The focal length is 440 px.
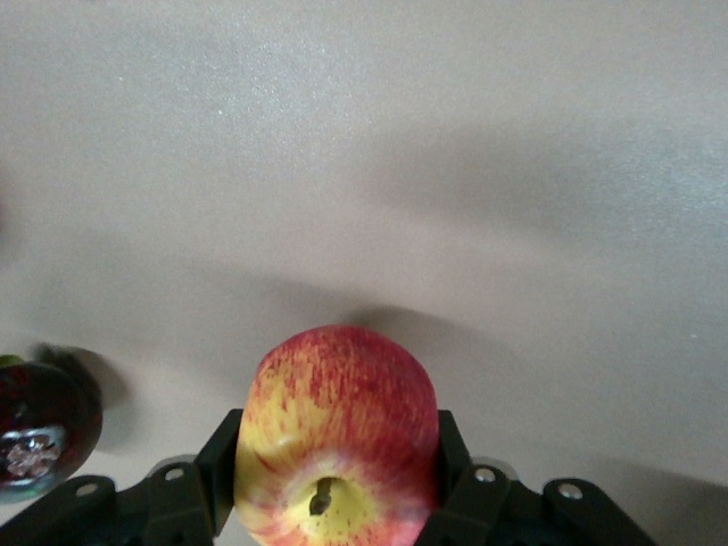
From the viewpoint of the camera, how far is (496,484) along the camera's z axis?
4.28 inches

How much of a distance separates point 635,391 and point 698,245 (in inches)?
2.59

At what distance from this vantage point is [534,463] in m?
0.205

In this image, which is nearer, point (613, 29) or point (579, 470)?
point (613, 29)

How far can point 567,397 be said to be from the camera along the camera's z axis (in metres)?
0.193

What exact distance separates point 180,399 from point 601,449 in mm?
202

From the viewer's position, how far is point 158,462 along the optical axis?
9.33 inches

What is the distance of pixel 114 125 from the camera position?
182mm

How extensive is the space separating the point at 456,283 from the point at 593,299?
5.5cm

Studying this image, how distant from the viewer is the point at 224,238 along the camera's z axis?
0.627ft

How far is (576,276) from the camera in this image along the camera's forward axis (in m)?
0.176

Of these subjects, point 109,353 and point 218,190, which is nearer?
point 218,190

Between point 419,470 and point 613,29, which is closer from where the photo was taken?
point 419,470

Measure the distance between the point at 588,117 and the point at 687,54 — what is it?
0.035 m

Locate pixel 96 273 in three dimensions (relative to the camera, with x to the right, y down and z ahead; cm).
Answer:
(-12.7, -0.2, 20.5)

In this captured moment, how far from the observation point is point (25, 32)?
0.176m

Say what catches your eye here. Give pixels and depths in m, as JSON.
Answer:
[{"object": "apple", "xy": [338, 437], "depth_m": 0.116}]

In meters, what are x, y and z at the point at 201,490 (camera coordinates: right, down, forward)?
(-0.042, 0.054, 0.111)
